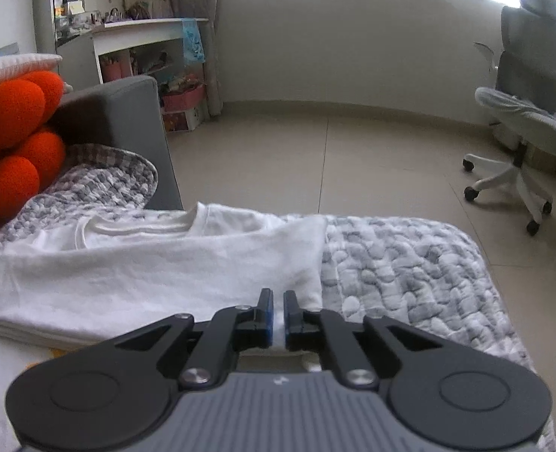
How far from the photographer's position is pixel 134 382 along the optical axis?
47 millimetres

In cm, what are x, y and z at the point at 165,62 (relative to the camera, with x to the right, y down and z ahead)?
(-71.4, -103.6, 145.0)

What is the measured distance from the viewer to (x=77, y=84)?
0.796 m

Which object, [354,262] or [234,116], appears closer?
[354,262]

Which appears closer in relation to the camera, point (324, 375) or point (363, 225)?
point (324, 375)

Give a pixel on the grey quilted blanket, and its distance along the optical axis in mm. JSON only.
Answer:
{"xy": [408, 264], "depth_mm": 218}

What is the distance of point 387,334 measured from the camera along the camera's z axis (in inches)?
2.74

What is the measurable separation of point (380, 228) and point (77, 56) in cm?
120.0

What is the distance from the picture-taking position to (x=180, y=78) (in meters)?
1.529

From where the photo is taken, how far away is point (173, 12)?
4.429 ft

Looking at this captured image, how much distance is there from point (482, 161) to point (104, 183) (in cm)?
149.3

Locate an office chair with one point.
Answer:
(528, 128)

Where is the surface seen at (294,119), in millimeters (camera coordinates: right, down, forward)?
(105, -682, 1708)

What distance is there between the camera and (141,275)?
0.658 ft

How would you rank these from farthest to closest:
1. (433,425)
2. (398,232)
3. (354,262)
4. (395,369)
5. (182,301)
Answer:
(398,232), (354,262), (182,301), (395,369), (433,425)

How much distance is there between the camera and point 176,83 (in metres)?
1.525

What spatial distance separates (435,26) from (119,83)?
184.6 cm

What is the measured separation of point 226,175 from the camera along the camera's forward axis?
3.935 ft

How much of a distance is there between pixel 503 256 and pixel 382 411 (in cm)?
104.5
